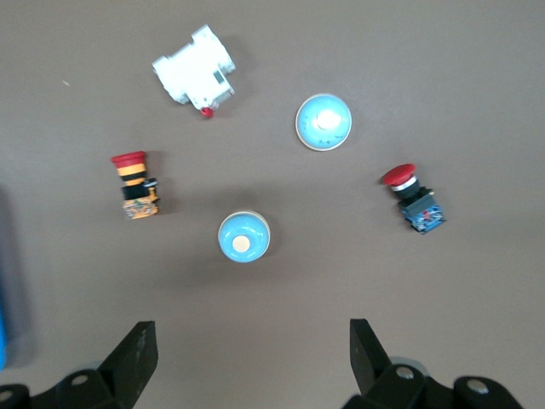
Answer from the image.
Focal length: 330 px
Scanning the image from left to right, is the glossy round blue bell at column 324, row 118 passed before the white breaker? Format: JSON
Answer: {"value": "no"}
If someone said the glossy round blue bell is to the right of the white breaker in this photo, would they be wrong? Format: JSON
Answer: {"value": "no"}
